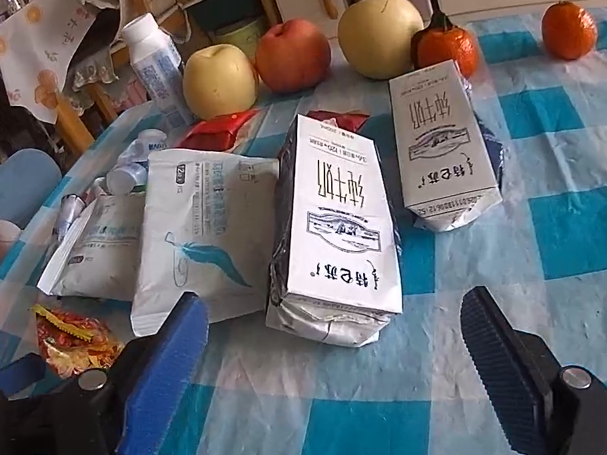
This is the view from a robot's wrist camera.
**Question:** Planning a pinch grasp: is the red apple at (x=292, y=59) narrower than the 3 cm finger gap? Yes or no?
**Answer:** no

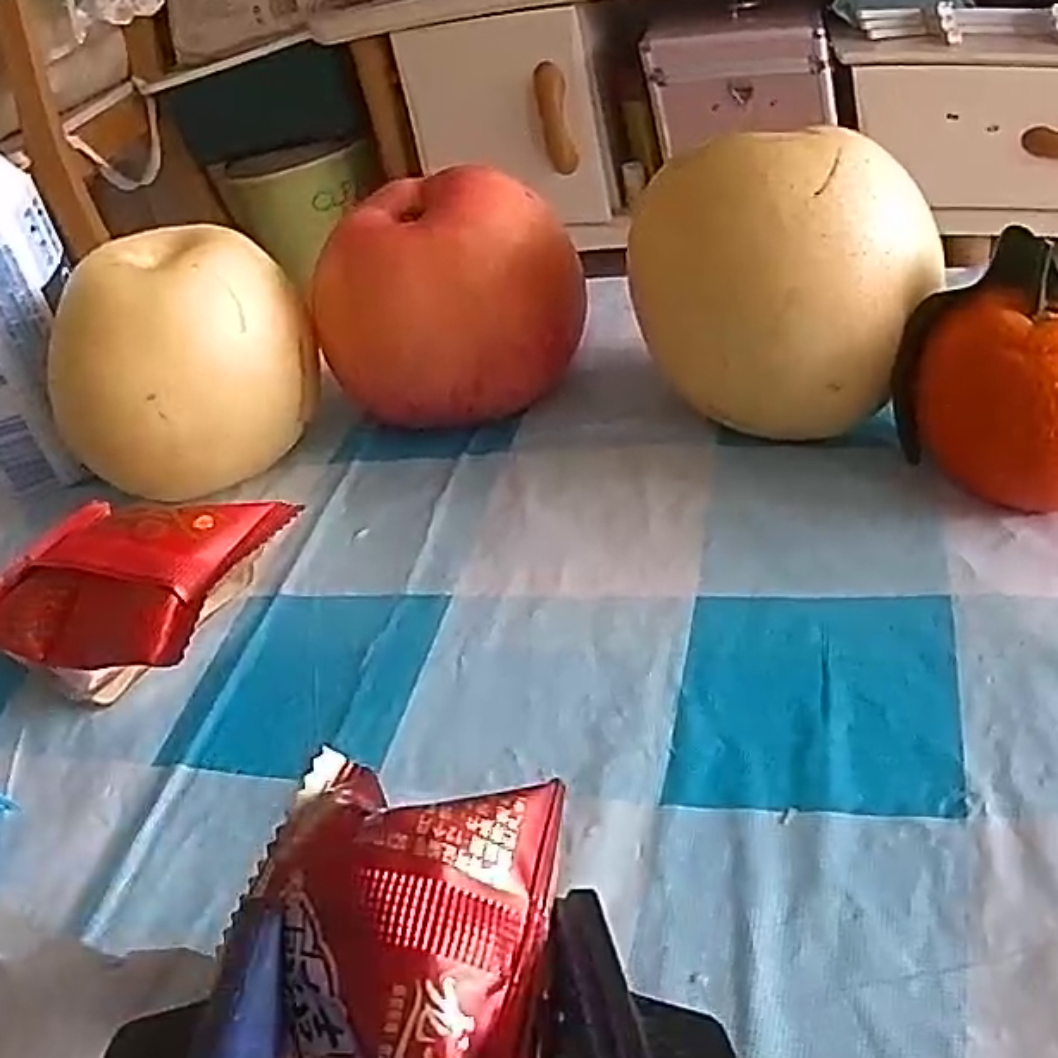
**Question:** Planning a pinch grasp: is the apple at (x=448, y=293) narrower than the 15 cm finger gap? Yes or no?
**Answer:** yes

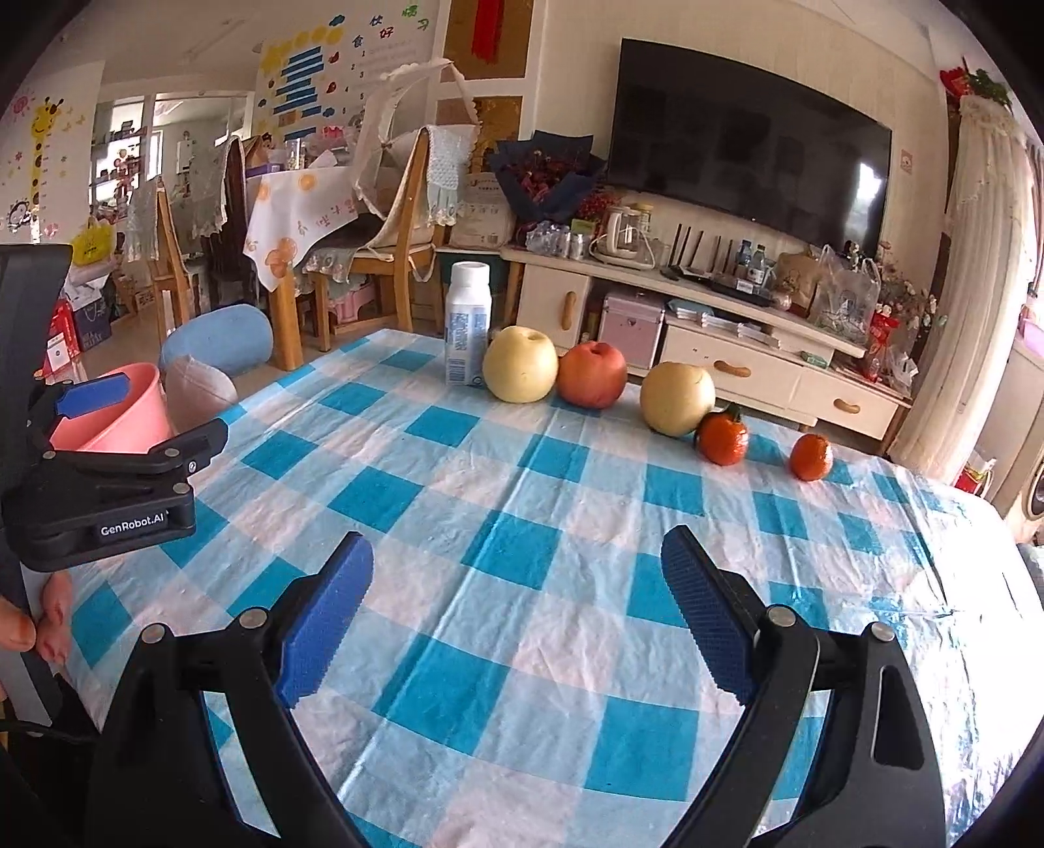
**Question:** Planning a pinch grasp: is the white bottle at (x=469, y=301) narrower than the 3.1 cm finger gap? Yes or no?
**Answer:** no

